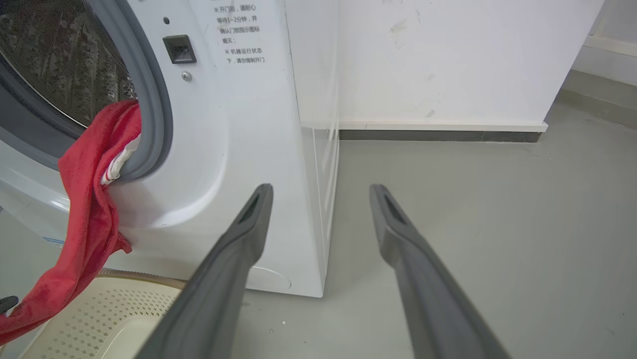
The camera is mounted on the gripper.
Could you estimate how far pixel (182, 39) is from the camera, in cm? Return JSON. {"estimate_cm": 20.1}
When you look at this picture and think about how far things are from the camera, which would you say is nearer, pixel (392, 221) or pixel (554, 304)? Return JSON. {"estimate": "pixel (392, 221)"}
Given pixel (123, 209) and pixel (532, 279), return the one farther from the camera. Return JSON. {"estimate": "pixel (532, 279)"}
